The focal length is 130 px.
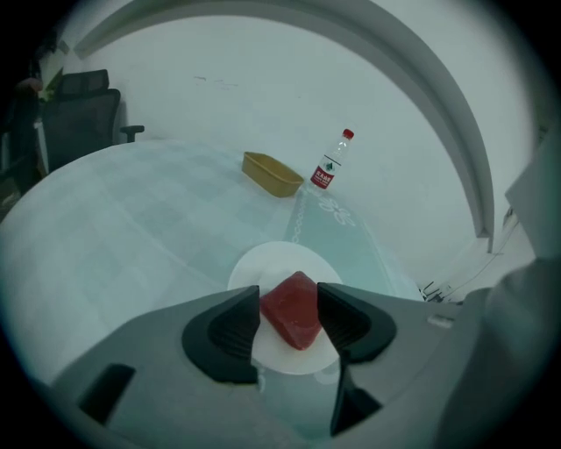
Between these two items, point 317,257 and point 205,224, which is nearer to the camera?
point 205,224

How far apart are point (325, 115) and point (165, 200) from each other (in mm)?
601

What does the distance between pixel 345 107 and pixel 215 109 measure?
1.835ft

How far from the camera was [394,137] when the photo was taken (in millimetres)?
427

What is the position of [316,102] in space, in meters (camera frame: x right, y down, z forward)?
(0.133, -0.482, 0.409)

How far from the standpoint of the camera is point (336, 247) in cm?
25.8

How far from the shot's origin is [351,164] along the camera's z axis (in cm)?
53.3

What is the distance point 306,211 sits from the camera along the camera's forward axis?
31.7 centimetres

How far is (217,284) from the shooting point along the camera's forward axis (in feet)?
0.395

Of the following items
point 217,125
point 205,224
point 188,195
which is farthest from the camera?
point 217,125

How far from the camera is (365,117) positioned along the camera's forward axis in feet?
1.341

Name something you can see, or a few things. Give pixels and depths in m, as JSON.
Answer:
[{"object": "small white round plate", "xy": [262, 262], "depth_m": 0.155}]

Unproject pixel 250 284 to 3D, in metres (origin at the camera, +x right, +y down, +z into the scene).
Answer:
(-0.034, 0.065, 0.131)

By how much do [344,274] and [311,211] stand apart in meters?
0.172

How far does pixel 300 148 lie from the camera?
52.5 cm

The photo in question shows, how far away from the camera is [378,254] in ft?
1.073

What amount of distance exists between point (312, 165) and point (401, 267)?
53.4 cm

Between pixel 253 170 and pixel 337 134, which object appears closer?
pixel 253 170
